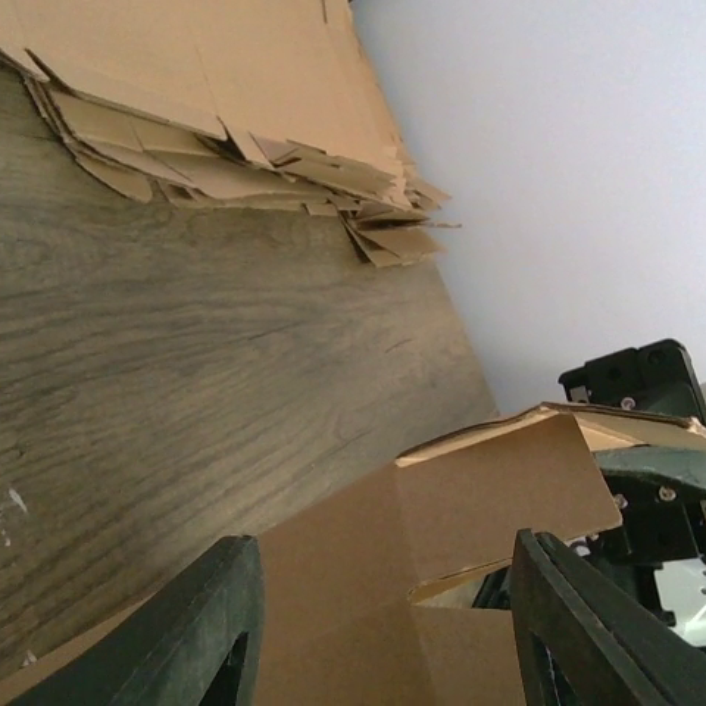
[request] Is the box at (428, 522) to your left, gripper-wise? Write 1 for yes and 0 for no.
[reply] 0
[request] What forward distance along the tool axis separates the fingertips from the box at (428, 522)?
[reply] 4.3 cm
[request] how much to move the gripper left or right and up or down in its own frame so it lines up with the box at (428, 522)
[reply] right: 1.1 cm, then down: 2.8 cm
